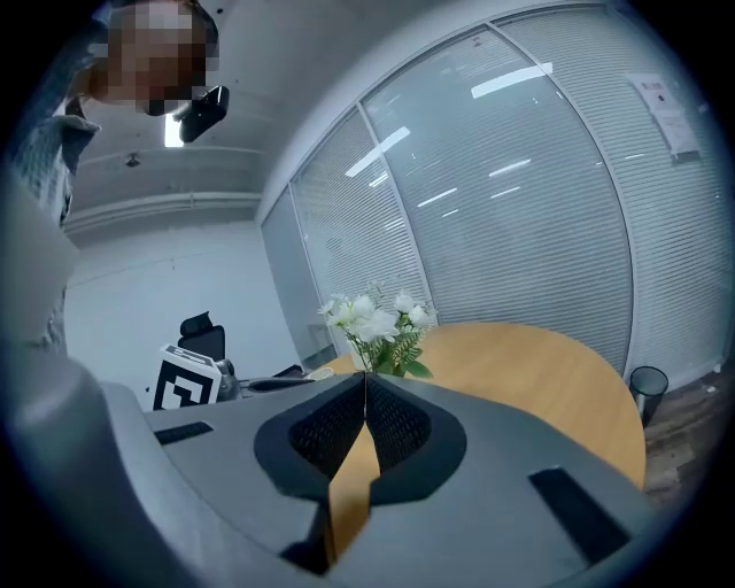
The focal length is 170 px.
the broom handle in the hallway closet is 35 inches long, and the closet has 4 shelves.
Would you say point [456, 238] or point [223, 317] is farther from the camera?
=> point [223, 317]
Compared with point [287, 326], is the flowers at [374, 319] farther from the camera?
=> No.
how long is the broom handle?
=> 35 inches
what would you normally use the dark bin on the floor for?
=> it's normally used for throwing away trash.
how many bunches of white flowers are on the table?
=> there's one bunch of white flowers.
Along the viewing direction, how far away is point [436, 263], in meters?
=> 0.89
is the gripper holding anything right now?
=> no, there's nothing between the gripper's jaws.
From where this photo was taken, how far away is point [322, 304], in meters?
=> 1.67
